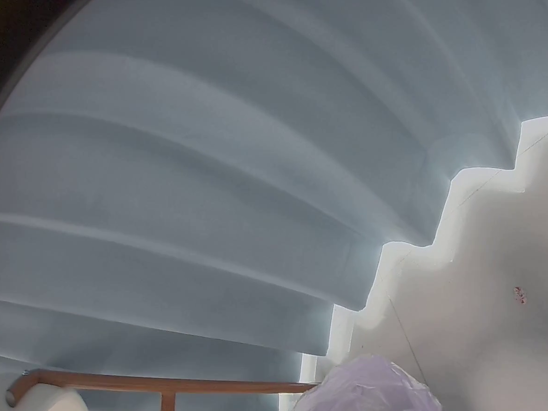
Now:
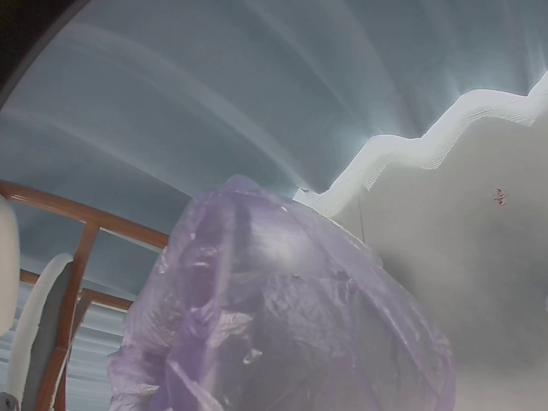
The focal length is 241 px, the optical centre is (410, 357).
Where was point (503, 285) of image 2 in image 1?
[541, 385]
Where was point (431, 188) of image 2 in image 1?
[456, 294]
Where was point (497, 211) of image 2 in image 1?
[522, 312]
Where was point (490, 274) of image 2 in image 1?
[529, 377]
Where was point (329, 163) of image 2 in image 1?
[357, 286]
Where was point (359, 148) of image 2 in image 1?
[377, 260]
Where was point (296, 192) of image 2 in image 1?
[333, 310]
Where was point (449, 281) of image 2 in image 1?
[497, 387]
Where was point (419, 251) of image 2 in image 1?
[464, 361]
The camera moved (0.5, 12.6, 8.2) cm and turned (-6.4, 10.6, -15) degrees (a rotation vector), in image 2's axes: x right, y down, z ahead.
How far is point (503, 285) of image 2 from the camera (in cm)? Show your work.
In image 1: (541, 385)
Lens distortion: too large to triangulate
Depth: about 26.7 cm
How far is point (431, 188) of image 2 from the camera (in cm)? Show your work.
In image 1: (456, 294)
Lens distortion: too large to triangulate
Depth: about 33.9 cm
